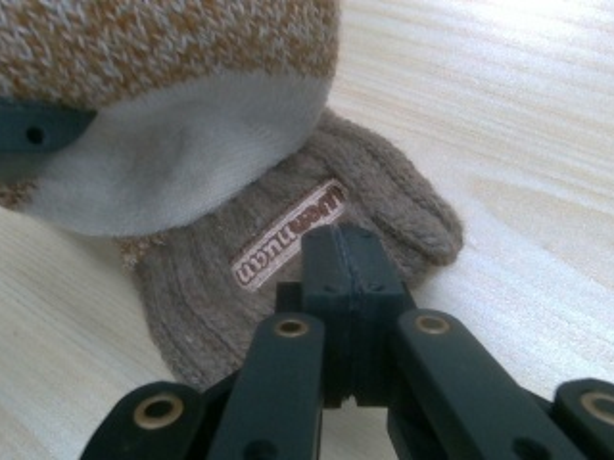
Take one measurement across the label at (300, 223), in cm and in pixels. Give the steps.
Actual size ≈ 4.4 cm
Endpoints: (236, 281), (342, 187)
Size in the image = √((342 - 236)² + (281 - 187)²) = 142 px
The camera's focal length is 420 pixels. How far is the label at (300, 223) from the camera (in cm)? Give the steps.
Distance from the camera = focal length · actual size / size in the image = 420 · 4.4 / 142 = 13.0 cm
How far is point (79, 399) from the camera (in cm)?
14.6
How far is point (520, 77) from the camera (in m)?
0.149
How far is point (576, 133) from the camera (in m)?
0.138
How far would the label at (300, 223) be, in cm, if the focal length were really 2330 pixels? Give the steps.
Distance from the camera = focal length · actual size / size in the image = 2330 · 4.4 / 142 = 72.2 cm
